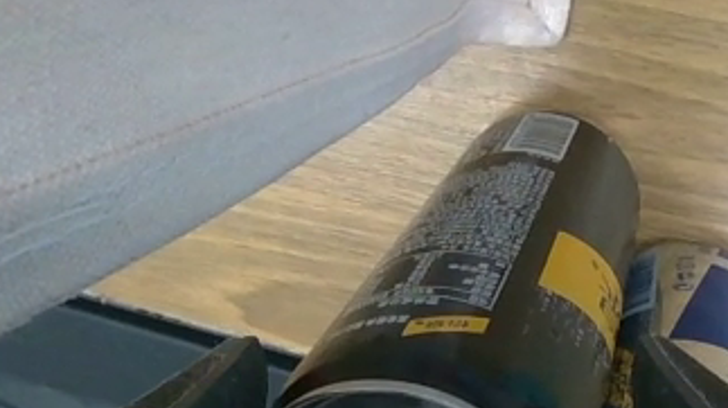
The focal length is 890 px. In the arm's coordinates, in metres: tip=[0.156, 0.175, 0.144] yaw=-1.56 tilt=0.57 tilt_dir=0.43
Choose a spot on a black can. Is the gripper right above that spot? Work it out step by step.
Black can: at (476, 307)
Spot straight below the gripper: (445, 360)
Offset right in the picture ≈ 0.002 m
Offset up in the picture ≈ 0.005 m
Picture right, in the arm's axes = (cos(yaw), sin(yaw)) = (cos(-1.56), sin(-1.56)) = (0.011, -1.000)
Picture up, in the arm's axes = (-sin(yaw), cos(yaw)) = (1.000, 0.011)
Move = offset right × picture right + offset up × picture up = 0.002 × (0.011, -1.000) + 0.005 × (1.000, 0.011) = (0.005, -0.002) m
New position = tip + move = (0.156, 0.175) + (0.005, -0.002) = (0.161, 0.173) m
Length of the move = √(0.005² + (-0.002)²) = 0.005 m
Lined up (within 0.02 m)? 0.005 < 0.02, so yes
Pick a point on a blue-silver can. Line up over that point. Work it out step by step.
Blue-silver can: at (713, 330)
Spot straight below the gripper: (445, 360)
Offset right in the picture ≈ 0.045 m
Offset up in the picture ≈ -0.023 m, ignoring height (the point only appears above the landing spot because of the viewpoint)
Picture right, in the arm's axes = (cos(yaw), sin(yaw)) = (cos(-1.56), sin(-1.56)) = (0.011, -1.000)
Picture up, in the arm's axes = (-sin(yaw), cos(yaw)) = (1.000, 0.011)
Move = offset right × picture right + offset up × picture up = 0.045 × (0.011, -1.000) + (-0.023) × (1.000, 0.011) = (-0.023, -0.045) m
New position = tip + move = (0.156, 0.175) + (-0.023, -0.045) = (0.133, 0.130) m
Length of the move = √((-0.023)² + (-0.045)²) = 0.051 m
Lined up to begin with (within 0.02 m)? 0.051 ≥ 0.02, so no
